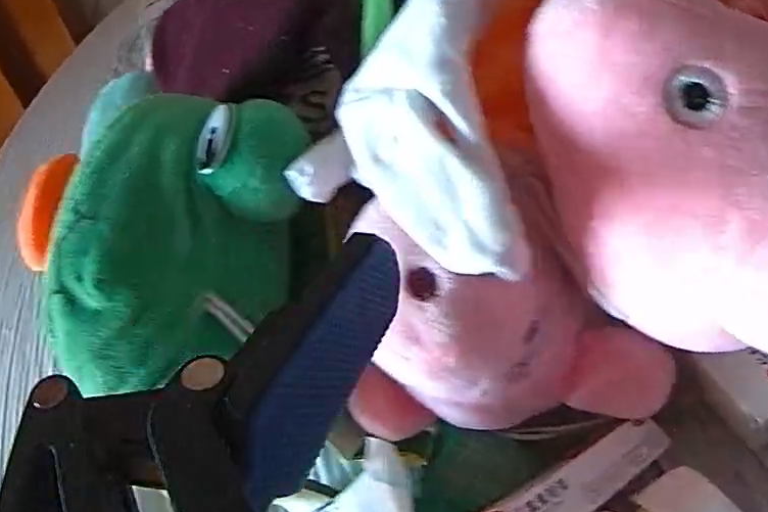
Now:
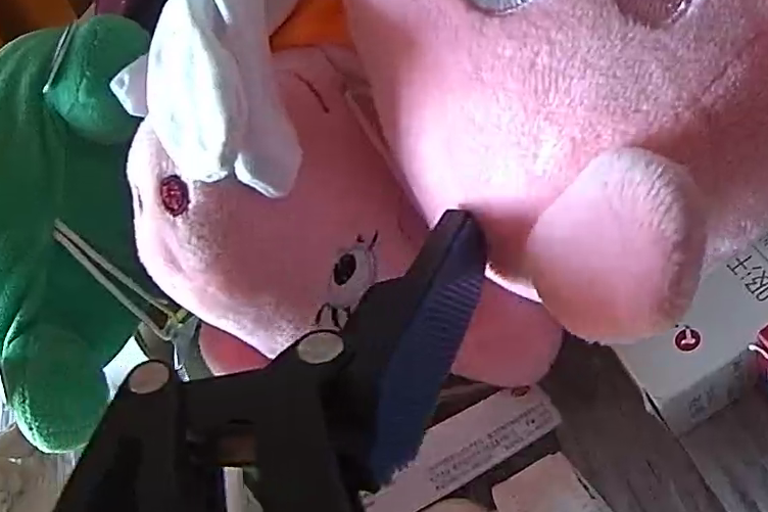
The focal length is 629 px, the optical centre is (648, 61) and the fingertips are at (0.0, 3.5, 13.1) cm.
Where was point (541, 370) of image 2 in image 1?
[660, 403]
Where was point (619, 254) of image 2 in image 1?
out of view
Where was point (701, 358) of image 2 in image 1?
out of view
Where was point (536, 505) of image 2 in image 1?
[686, 507]
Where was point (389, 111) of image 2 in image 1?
[580, 199]
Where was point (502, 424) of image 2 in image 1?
[630, 448]
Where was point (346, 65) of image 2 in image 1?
[511, 160]
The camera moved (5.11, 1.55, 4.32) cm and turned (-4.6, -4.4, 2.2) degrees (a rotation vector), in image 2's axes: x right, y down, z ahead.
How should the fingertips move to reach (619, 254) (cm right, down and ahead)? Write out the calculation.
Match in image 1: out of view, so can't triangulate
Depth ≈ 9.4 cm
Right of the camera = (x − centre x) × depth / focal length = (619 − 648) × 9.4 / 629 = -0.4 cm
Down from the camera = (y − centre y) × depth / focal length = (254 − 61) × 9.4 / 629 = 2.9 cm
From the fingertips = (right, down, depth) − fingertips = (-0.4, 2.9, 9.4) − (0.0, 3.5, 13.1) = (-0.4, -0.6, -3.7) cm
Would the fingertips close on that exact spot? maybe
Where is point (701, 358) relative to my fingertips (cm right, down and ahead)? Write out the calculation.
Match in image 1: out of view, so can't triangulate
Depth ≈ 14.3 cm
Right of the camera ≈ 1.3 cm
Down from the camera ≈ 7.3 cm
From the fingertips = (right, down, depth) − fingertips = (1.3, 7.3, 14.3) − (0.0, 3.5, 13.1) = (1.3, 3.8, 1.2) cm
Would the fingertips close on that exact spot? no
